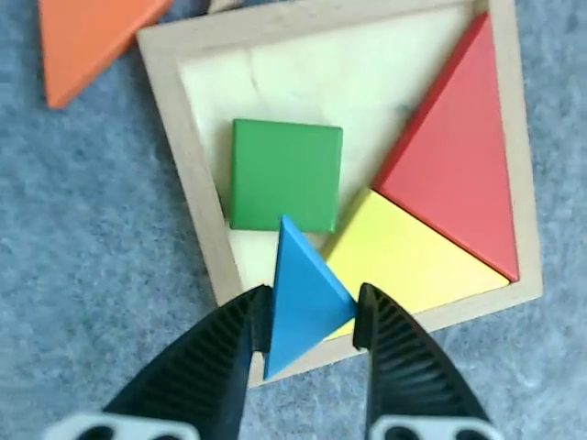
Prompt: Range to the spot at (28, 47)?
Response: Depth: 12.1 cm.

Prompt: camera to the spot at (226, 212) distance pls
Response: Roughly 13.8 cm from the viewpoint.

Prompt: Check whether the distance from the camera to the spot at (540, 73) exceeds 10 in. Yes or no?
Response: no

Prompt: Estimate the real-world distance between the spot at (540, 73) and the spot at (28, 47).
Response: Approximately 17.3 cm.

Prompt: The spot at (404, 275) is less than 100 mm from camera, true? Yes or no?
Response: no

